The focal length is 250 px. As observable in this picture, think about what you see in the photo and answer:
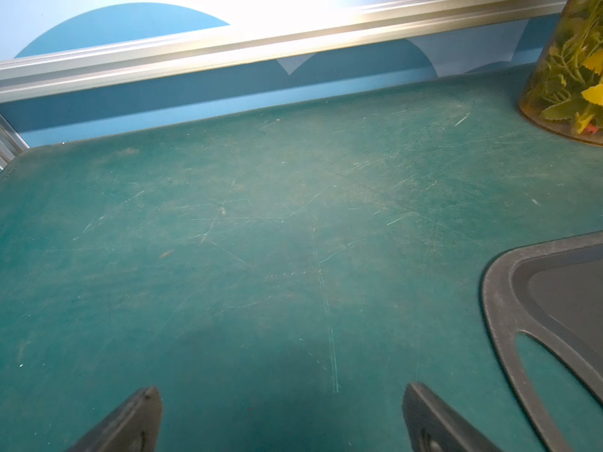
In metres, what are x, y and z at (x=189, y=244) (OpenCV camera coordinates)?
(-0.093, 0.015, 0.204)

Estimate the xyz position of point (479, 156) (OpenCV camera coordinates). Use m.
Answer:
(0.173, -0.063, 0.263)

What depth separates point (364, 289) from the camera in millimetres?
175

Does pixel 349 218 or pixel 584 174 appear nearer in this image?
pixel 349 218

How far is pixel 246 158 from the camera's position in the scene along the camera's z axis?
277 millimetres

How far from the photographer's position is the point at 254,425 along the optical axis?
127 mm

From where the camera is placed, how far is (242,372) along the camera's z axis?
5.62 inches

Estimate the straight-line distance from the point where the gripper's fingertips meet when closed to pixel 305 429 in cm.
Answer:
5.5

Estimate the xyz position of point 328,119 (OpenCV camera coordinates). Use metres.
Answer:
(0.031, -0.121, 0.318)

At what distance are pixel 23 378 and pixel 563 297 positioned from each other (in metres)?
0.341

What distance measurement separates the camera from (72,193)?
0.253 metres

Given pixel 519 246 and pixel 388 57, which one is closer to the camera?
pixel 519 246

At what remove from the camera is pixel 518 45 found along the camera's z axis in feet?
1.315

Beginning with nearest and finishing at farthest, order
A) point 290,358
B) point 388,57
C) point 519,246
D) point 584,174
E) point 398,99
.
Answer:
point 290,358
point 519,246
point 584,174
point 398,99
point 388,57

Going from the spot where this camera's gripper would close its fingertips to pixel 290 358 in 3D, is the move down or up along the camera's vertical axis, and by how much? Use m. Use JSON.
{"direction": "down", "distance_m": 0.020}

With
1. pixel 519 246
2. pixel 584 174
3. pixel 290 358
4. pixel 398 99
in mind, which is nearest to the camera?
pixel 290 358

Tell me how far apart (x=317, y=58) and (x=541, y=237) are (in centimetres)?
31.1

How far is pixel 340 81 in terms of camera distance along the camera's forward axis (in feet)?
1.251

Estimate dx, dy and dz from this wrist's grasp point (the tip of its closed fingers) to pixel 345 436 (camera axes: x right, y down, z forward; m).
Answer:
(0.028, 0.045, 0.032)

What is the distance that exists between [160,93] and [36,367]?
31.7 cm

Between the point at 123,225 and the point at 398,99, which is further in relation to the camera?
the point at 398,99

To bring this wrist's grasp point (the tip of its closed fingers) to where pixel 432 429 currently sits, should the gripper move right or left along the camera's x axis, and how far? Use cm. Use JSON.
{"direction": "right", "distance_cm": 4.5}

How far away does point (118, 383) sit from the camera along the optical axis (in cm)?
13.9

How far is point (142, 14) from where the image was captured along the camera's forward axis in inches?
11.41

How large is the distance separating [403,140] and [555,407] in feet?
0.751

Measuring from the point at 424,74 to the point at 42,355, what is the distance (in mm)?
521

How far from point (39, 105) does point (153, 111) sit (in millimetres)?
139
